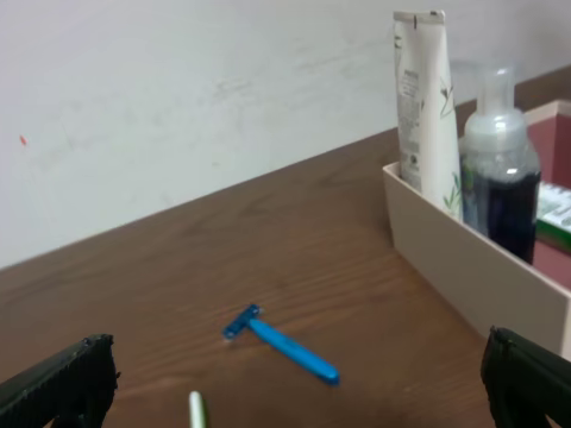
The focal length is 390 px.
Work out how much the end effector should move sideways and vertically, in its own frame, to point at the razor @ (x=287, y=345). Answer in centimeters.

left 0.2 cm and down 15.6 cm

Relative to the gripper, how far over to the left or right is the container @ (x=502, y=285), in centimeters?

right 12.7 cm

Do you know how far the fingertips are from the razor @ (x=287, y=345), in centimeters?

roughly 22.3 cm

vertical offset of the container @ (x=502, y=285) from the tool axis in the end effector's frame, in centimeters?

down 6.7 cm

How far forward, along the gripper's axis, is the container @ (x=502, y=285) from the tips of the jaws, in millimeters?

roughly 116 mm

